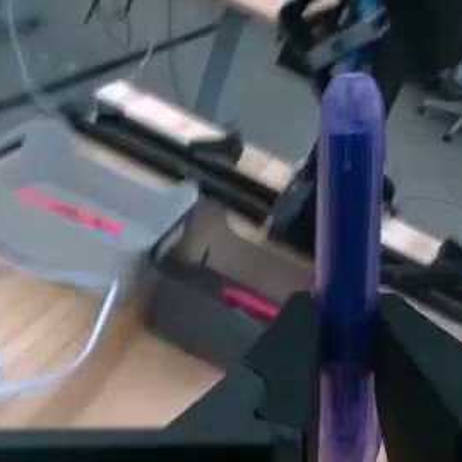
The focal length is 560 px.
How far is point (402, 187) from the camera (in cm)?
300.9
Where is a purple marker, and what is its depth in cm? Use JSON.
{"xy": [353, 110], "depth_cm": 8.8}
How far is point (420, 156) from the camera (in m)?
3.412
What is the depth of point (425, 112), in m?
4.083
